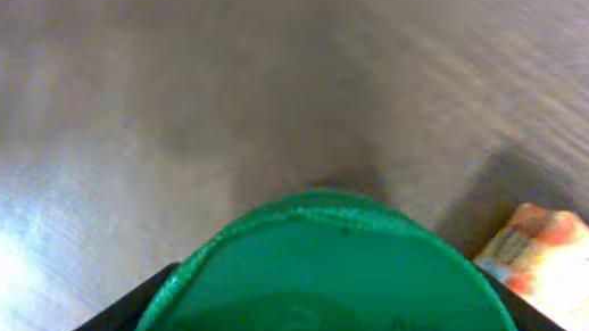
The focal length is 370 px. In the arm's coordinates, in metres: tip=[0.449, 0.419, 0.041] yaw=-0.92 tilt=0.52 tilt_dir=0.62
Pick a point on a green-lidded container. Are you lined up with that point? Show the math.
Green-lidded container: pixel (324, 281)
Where the gripper would land: (314, 285)
Offset right in the image ≈ 0.001 m
Offset up in the image ≈ 0.010 m
Image right, in the arm's axes = (cos(yaw), sin(yaw)) = (cos(-0.92), sin(-0.92)) = (0.606, -0.796)
Image up, in the arm's axes = (-sin(yaw), cos(yaw)) = (0.796, 0.606)
Move = offset right * image right + offset up * image up = 0.001 * (0.606, -0.796) + 0.010 * (0.796, 0.606) = (0.009, 0.005) m
Goal = tip + move = (0.449, 0.419) + (0.009, 0.005) = (0.458, 0.424) m
Distance to move = sqrt(0.009^2 + 0.005^2) = 0.010 m
Lined up (within 0.02 m)? 0.010 < 0.02, so yes
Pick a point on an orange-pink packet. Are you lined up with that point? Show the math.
Orange-pink packet: pixel (570, 271)
Where the gripper would land: (314, 285)
Offset right in the image ≈ 0.080 m
Offset up in the image ≈ -0.001 m
Image right, in the arm's axes = (cos(yaw), sin(yaw)) = (cos(-0.92), sin(-0.92)) = (0.606, -0.796)
Image up, in the arm's axes = (-sin(yaw), cos(yaw)) = (0.796, 0.606)
Move = offset right * image right + offset up * image up = 0.080 * (0.606, -0.796) + (-0.001) * (0.796, 0.606) = (0.048, -0.064) m
Goal = tip + move = (0.449, 0.419) + (0.048, -0.064) = (0.497, 0.355) m
Distance to move = sqrt(0.048^2 + (-0.064)^2) = 0.080 m
Lined up (within 0.02 m)? 0.080 >= 0.02, so no
